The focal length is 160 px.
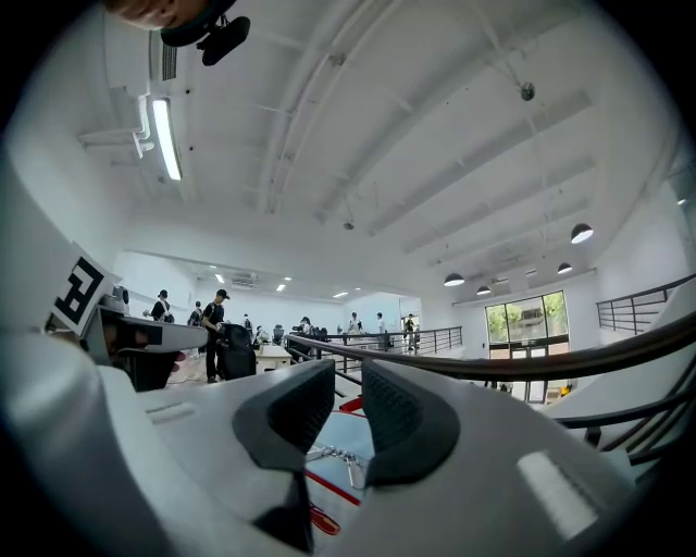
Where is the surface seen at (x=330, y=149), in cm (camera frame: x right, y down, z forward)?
(-26.0, -205.0, 220.9)

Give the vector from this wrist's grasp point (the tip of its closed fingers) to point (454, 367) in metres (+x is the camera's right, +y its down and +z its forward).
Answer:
(0.453, 0.314, 0.456)

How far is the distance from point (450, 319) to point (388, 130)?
23.919 feet

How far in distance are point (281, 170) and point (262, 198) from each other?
2.684 ft

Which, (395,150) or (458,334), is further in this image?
(458,334)

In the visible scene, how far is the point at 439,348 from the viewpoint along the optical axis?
19.067 ft

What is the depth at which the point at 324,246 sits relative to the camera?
4021 mm

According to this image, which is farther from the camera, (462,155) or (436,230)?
(436,230)

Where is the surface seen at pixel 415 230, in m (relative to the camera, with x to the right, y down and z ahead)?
(1.997, -1.402, 4.420)

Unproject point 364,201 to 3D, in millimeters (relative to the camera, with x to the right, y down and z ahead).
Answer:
(411, -1724, 3468)

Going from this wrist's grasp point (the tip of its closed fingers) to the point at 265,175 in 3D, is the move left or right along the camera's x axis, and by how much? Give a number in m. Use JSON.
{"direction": "left", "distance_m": 1.322}

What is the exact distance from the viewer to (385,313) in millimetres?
6200

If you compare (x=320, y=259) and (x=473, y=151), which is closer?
(x=473, y=151)

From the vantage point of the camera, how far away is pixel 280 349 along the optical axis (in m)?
2.740

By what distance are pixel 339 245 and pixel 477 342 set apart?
286.81 inches

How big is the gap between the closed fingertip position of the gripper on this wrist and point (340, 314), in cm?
726.9

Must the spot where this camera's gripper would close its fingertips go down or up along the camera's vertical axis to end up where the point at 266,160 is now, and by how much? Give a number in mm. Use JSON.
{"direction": "up", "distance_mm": 1839}

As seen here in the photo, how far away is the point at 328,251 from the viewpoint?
4.060 metres

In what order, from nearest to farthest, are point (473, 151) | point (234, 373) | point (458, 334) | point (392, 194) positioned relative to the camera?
point (234, 373), point (473, 151), point (392, 194), point (458, 334)

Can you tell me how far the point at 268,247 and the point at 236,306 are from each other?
14.180 feet

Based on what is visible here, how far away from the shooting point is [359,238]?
460.0cm

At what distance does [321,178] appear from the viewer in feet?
9.129

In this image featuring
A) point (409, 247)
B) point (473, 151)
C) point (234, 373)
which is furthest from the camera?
point (409, 247)

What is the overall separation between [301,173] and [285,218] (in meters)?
1.226

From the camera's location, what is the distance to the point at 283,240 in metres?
3.494

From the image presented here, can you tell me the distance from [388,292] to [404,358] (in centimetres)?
429.4

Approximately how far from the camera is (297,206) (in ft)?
11.198
